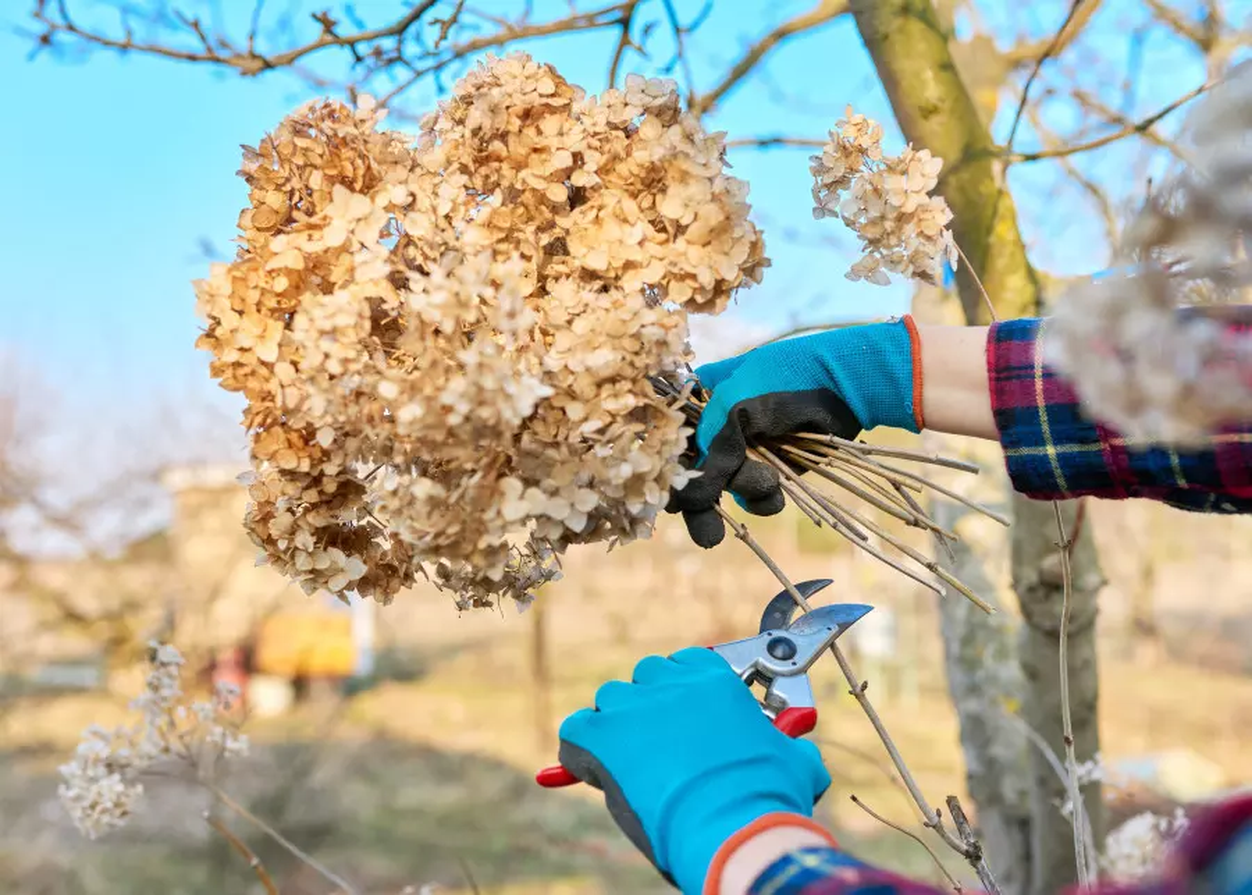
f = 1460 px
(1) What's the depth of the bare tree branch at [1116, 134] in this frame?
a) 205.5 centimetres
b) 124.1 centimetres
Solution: b) 124.1 centimetres
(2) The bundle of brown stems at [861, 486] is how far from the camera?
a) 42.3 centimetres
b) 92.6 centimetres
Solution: b) 92.6 centimetres
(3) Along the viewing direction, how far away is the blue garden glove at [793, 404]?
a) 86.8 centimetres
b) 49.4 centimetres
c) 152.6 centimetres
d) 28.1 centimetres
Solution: a) 86.8 centimetres
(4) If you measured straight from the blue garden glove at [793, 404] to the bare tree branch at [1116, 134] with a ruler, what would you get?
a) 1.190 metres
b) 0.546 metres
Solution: b) 0.546 metres
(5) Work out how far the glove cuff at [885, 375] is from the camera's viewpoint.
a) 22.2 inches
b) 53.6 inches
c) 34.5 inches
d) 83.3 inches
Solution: c) 34.5 inches
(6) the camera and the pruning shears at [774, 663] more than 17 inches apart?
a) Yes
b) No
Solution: a) Yes
